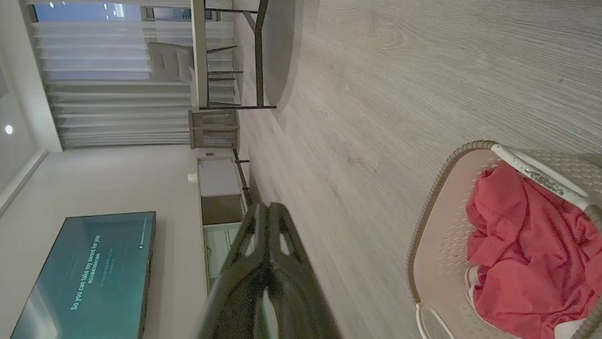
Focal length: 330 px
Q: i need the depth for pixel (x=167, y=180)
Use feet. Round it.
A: 12 ft from the camera.
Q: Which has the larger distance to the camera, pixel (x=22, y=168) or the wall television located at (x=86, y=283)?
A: It's pixel (x=22, y=168).
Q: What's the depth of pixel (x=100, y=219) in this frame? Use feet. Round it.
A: Pixel (x=100, y=219) sits about 9 ft away.
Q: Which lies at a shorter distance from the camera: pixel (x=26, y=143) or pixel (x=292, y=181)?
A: Pixel (x=292, y=181) is closest.
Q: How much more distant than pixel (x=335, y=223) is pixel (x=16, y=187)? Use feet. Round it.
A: The gap is 6 ft.
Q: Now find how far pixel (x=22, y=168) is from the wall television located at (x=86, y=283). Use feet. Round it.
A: Just about 8 ft.
